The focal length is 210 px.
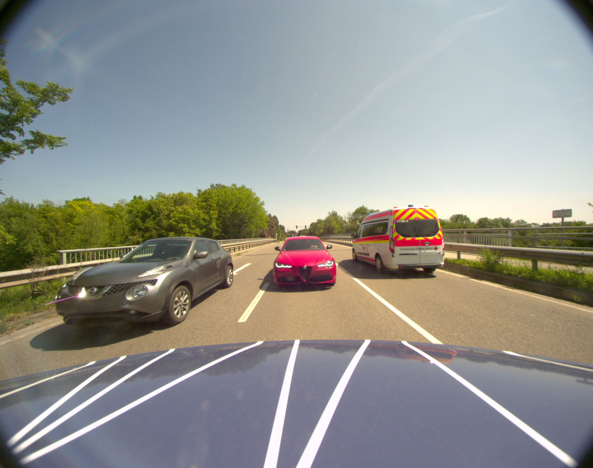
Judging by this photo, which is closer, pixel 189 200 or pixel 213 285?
pixel 213 285

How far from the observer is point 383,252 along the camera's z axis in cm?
702

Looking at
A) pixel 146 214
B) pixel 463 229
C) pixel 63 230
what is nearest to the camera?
pixel 146 214

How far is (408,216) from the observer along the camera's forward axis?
581cm

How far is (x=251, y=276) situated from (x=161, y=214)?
3942cm

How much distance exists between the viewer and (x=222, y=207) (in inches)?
1878

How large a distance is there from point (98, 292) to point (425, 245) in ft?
22.0

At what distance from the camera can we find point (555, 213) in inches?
343

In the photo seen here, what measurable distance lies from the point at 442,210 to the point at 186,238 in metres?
39.3

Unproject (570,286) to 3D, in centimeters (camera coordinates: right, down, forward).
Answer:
(593, 110, 454)

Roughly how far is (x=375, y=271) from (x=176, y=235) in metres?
37.6

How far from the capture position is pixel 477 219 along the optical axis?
77.6m

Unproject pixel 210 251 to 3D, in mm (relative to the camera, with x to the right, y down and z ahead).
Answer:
(-2289, 400, 5488)

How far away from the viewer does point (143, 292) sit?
3244mm

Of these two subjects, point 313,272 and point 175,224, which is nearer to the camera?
point 313,272

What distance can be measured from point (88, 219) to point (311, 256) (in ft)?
158

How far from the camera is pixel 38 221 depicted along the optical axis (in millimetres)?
41271

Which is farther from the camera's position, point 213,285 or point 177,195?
point 177,195

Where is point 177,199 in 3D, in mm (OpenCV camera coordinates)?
(-24400, -7470, 42215)

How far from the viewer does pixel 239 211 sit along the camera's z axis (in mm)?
45536

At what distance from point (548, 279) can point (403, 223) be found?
3578 mm

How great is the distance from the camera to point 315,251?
7.30 meters

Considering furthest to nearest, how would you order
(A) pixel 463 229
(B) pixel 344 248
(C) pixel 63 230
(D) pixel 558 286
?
(A) pixel 463 229 → (C) pixel 63 230 → (B) pixel 344 248 → (D) pixel 558 286
